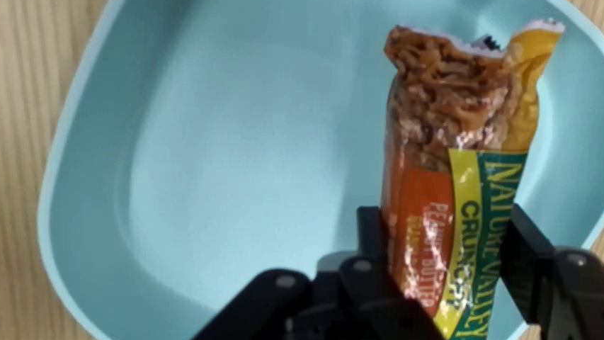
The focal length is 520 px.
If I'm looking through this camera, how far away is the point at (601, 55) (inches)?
Depth: 7.0 inches.
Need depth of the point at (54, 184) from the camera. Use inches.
It's roughly 6.8 inches from the lens.
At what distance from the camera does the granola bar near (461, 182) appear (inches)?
It's 5.4 inches away.
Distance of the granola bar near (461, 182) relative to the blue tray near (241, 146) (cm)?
Somewhere around 9.1 centimetres.
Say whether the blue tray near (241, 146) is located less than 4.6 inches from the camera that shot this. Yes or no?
No
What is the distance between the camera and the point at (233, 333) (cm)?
Roughly 10.2 centimetres from the viewpoint.
